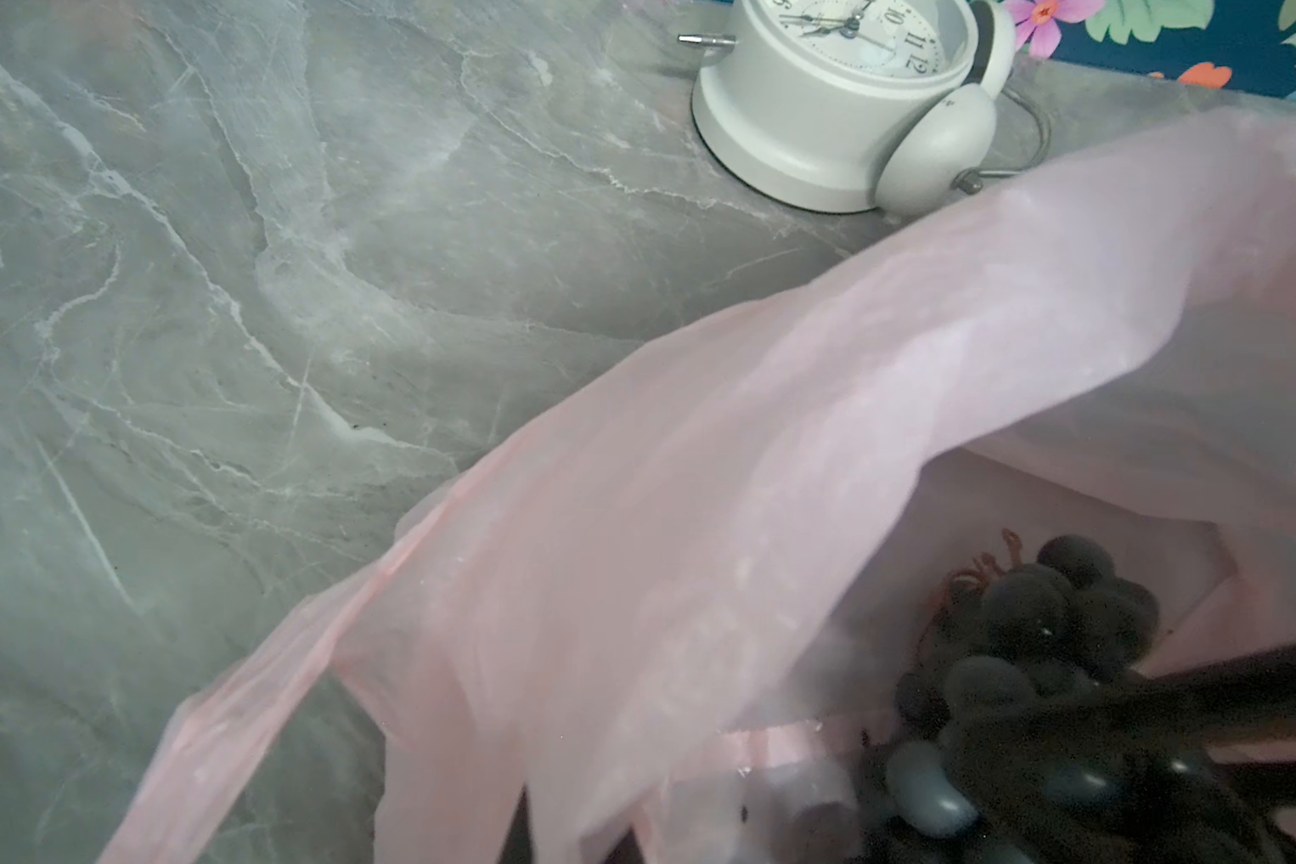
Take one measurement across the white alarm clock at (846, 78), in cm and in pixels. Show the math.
True size ≈ 11.7 cm
Endpoints: (731, 11), (982, 158)
Size in the image = √((982 − 731)² + (158 − 11)²) = 291 px
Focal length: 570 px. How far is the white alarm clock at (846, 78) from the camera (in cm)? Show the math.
Depth = focal length × true size ÷ size in the image = 570 × 11.7 ÷ 291 = 22.9 cm
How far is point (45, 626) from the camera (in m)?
0.16
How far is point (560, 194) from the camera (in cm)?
25.2
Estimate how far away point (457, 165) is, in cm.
25.2
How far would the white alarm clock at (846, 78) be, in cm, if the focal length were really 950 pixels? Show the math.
Depth = focal length × true size ÷ size in the image = 950 × 11.7 ÷ 291 = 38.2 cm
